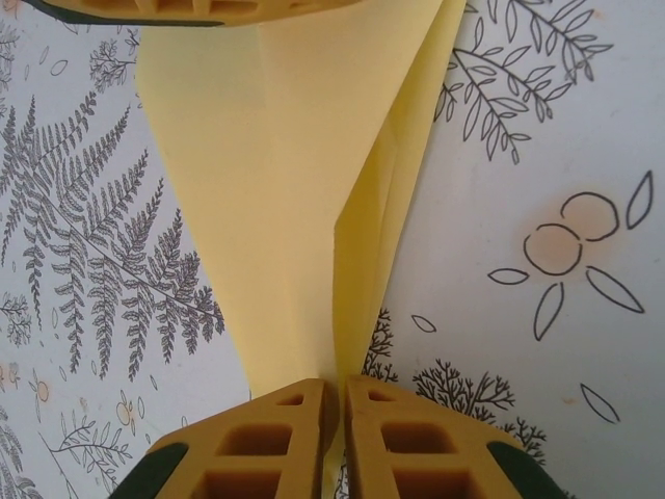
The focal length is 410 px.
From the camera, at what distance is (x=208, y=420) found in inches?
2.82

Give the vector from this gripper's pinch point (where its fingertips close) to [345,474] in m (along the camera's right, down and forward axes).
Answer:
(0.002, 0.019, 0.003)

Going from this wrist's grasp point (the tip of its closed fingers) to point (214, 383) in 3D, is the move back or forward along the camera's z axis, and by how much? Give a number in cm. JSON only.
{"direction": "forward", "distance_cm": 2.5}

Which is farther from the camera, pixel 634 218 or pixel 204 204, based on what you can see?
pixel 204 204

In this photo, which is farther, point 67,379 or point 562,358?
point 67,379

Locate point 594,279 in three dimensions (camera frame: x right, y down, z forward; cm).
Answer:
(4.5, 0.5, 7.0)

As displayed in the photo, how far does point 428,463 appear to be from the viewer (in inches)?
2.34

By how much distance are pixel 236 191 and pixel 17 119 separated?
0.451 ft

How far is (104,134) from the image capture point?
0.145 m

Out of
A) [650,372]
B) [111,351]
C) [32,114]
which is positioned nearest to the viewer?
[650,372]

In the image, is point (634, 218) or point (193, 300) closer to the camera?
point (634, 218)

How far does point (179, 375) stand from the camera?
0.126 m

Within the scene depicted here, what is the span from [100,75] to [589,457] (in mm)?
178

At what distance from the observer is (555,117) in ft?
0.240

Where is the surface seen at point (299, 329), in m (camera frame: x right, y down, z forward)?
(-0.008, 0.020, 0.101)

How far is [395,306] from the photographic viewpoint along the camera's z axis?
0.089 metres

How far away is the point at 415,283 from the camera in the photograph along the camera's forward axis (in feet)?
0.285

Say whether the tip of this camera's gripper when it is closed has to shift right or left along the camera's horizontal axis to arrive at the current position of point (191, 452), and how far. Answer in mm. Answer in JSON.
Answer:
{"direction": "left", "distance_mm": 22}

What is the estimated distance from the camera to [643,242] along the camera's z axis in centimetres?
6.7

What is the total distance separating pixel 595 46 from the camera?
70 millimetres

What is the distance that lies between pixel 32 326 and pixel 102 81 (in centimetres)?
10.8

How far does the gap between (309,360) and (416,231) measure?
0.133 ft

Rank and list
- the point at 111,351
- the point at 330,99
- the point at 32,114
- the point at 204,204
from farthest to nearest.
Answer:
the point at 32,114
the point at 111,351
the point at 204,204
the point at 330,99

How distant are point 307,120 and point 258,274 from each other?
0.135 feet

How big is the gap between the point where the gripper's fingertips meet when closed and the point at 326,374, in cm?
0.6

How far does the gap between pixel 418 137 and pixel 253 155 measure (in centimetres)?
4.5

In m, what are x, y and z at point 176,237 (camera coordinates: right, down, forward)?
(-0.048, -0.003, 0.126)
